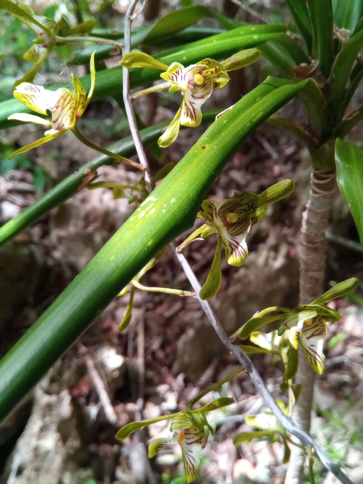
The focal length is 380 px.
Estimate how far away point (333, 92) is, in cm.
17.1
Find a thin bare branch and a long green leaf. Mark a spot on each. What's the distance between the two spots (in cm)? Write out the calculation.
Thin bare branch: at (99, 387), depth ≈ 33.4 cm
Long green leaf: at (151, 32), depth ≈ 20.7 cm
Gap across the image ≈ 25.0 cm
Depth gap = 33.4 − 20.7 = 12.7 cm
Total distance = √(gap across the image² + depth gap²) = √(25.0² + 12.7²) = 28.0 cm
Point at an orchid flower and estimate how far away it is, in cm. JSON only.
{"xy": [190, 84], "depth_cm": 12.7}
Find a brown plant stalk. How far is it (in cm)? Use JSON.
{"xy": [197, 284], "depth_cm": 13.2}
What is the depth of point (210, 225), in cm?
12.4
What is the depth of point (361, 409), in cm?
32.2
